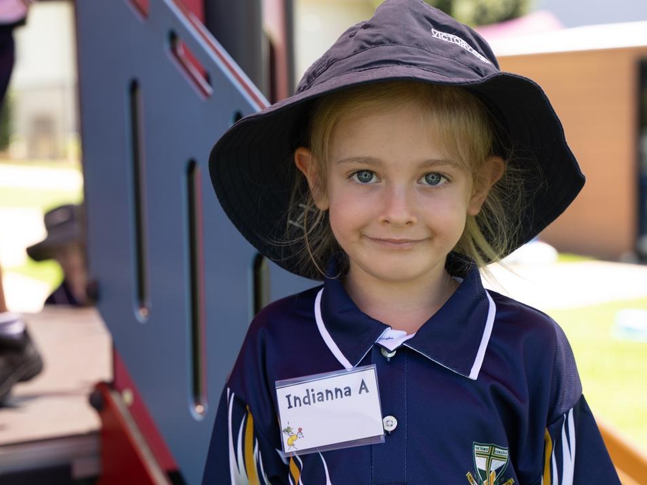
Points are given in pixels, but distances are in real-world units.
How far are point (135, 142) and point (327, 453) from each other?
4.10ft

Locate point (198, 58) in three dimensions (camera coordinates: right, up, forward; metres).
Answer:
(-0.25, 0.36, 1.77)

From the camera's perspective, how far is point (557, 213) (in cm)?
134

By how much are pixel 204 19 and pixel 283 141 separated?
102cm

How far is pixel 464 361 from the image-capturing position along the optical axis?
3.76ft

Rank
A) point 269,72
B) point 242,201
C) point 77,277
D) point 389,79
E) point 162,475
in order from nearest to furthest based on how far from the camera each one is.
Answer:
point 389,79 → point 242,201 → point 162,475 → point 269,72 → point 77,277

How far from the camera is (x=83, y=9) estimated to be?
231 centimetres

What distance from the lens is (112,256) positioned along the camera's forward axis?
2.30 m

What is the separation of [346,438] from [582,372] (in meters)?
5.96

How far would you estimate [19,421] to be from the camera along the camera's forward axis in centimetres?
242

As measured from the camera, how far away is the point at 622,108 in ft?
42.2

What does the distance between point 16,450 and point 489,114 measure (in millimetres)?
1568

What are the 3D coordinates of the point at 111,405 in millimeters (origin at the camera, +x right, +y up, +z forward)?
(-546, -419, 2319)

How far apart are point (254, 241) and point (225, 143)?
7.4 inches

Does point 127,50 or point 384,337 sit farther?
point 127,50

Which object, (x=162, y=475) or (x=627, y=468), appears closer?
(x=627, y=468)

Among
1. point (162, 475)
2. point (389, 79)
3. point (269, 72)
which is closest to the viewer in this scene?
point (389, 79)

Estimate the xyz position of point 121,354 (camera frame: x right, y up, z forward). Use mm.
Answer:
(-505, -281, 2255)

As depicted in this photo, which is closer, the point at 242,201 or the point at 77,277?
the point at 242,201

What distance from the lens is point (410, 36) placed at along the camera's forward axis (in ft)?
3.75

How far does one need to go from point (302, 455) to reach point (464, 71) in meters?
0.53

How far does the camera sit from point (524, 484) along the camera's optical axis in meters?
1.18

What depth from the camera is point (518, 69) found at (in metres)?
12.5
